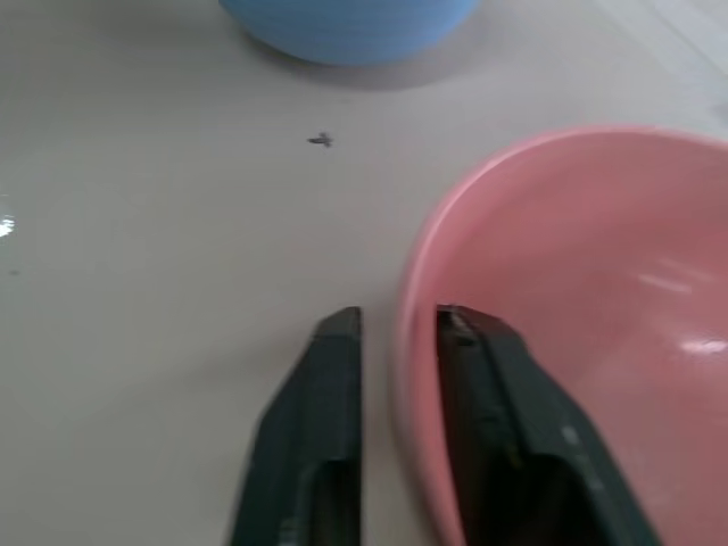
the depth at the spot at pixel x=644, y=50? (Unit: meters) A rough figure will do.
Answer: Approximately 0.22 m
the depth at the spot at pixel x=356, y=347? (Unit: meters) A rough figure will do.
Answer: Approximately 0.07 m
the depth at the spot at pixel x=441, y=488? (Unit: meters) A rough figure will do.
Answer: Approximately 0.07 m
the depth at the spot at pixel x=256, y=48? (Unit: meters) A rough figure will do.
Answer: Approximately 0.18 m
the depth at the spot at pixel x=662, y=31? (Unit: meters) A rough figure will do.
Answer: Approximately 0.23 m
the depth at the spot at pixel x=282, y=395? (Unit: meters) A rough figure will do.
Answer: Approximately 0.07 m
